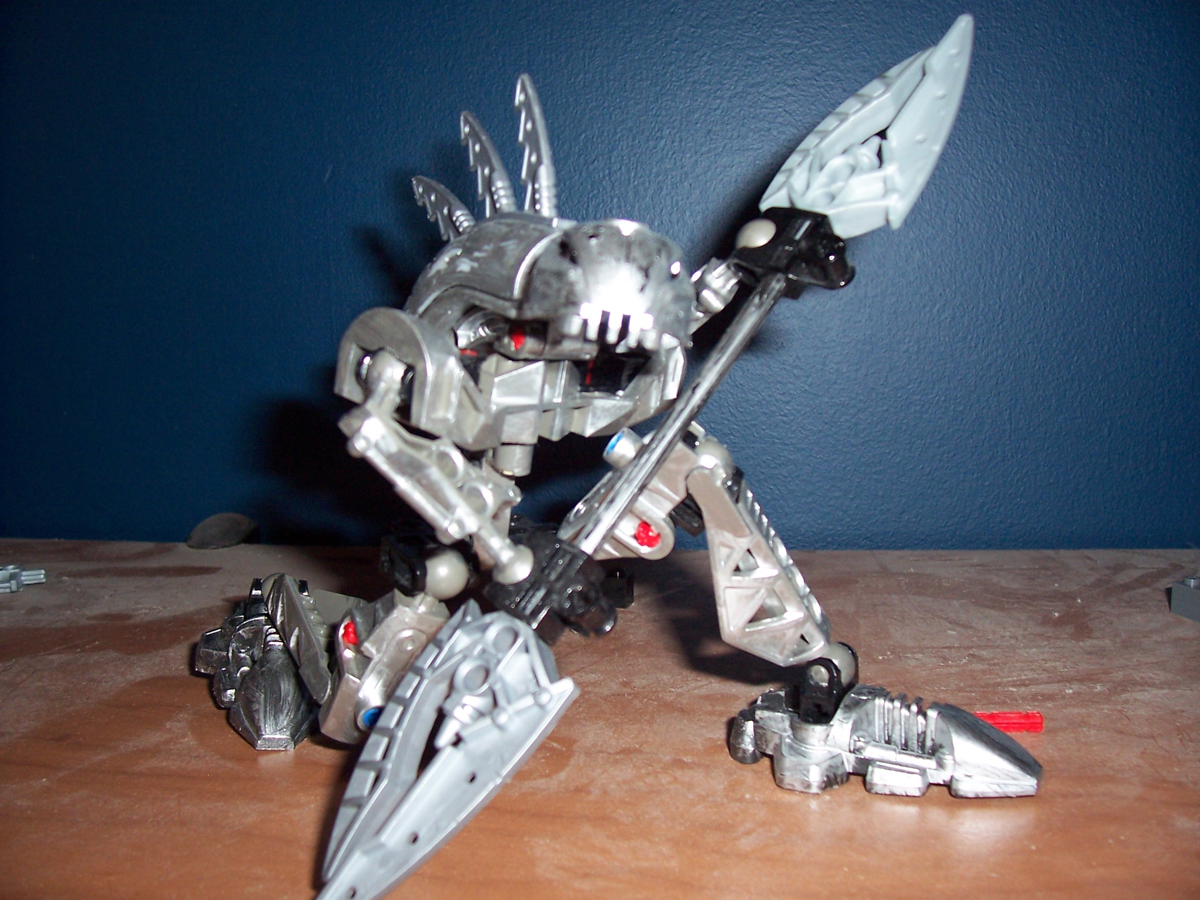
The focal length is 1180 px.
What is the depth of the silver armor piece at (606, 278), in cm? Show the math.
Opposite edges: (525, 289), (694, 289)
Actual size ~ 3.4 cm
Size in the image = 694 - 525 = 169 px
Depth = focal length * actual size / size in the image = 1180 * 3.4 / 169 = 23.7 cm
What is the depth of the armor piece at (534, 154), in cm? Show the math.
Opposite edges: (528, 75), (540, 214)
Actual size ~ 3.0 cm
Size in the image = sqrt((540 - 528)**2 + (214 - 75)**2) = 140 px
Depth = focal length * actual size / size in the image = 1180 * 3.0 / 140 = 25.3 cm
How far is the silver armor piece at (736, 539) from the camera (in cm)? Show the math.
Opposite edges: (636, 500), (831, 642)
Actual size ~ 5.2 cm
Size in the image = sqrt((831 - 636)**2 + (642 - 500)**2) = 241 px
Depth = focal length * actual size / size in the image = 1180 * 5.2 / 241 = 25.5 cm
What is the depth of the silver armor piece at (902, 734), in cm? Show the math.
Opposite edges: (727, 745), (1030, 753)
Actual size ~ 6.6 cm
Size in the image = sqrt((1030 - 727)**2 + (753 - 745)**2) = 303 px
Depth = focal length * actual size / size in the image = 1180 * 6.6 / 303 = 25.7 cm
